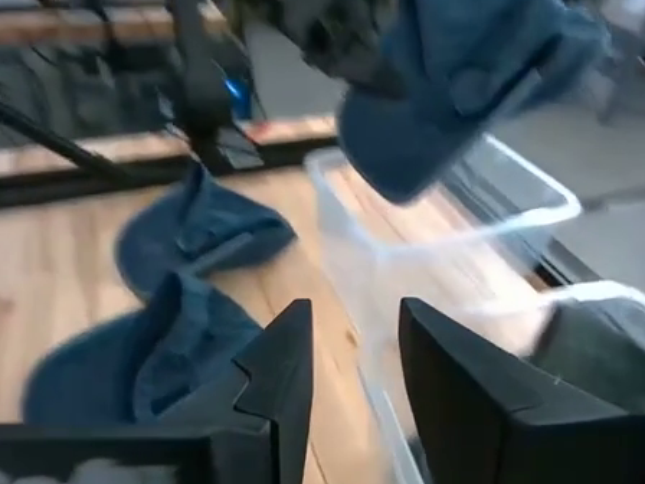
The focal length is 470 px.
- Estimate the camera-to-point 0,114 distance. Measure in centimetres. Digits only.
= 61.5
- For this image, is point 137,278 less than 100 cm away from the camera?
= Yes
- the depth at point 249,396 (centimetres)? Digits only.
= 6.3
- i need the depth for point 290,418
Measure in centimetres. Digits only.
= 6.8
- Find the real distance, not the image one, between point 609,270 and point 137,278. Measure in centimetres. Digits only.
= 211.0
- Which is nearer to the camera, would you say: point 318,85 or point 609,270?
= point 609,270
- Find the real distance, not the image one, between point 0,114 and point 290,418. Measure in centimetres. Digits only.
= 71.7
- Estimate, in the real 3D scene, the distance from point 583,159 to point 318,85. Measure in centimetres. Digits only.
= 185.7
